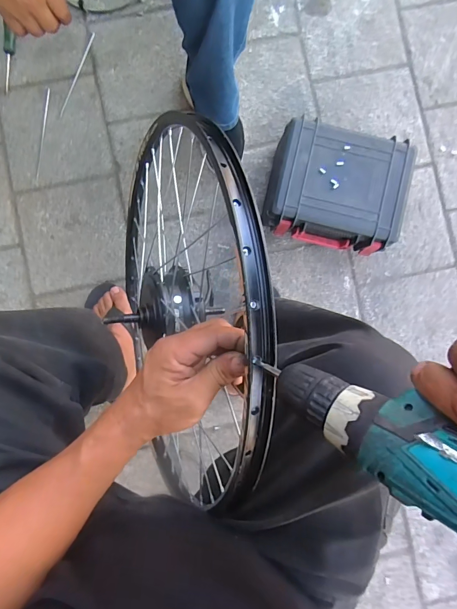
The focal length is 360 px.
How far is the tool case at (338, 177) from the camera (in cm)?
77.1
